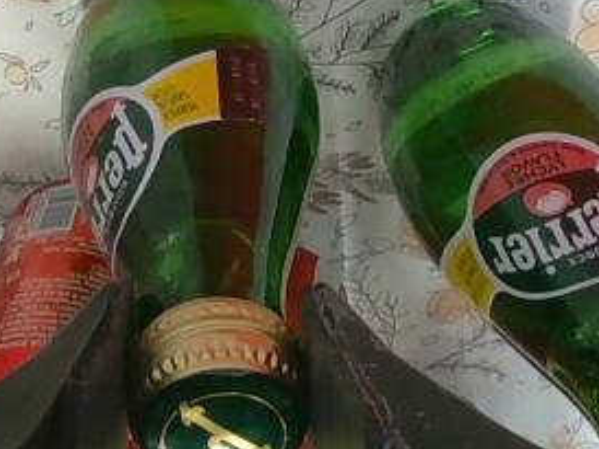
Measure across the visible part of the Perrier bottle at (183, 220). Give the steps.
Physical size: about 4.0 cm
Edges: (92, 220), (296, 220)
Apparent size = 296 - 92 = 204 px
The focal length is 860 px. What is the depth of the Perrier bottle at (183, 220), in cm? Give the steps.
Depth = focal length * physical size / apparent size = 860 * 4.0 / 204 = 16.9 cm
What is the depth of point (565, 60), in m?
0.24
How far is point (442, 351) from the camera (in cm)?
36.4
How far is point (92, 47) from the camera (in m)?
0.20
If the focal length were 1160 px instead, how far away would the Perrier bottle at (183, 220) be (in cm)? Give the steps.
Depth = focal length * physical size / apparent size = 1160 * 4.0 / 204 = 22.7 cm
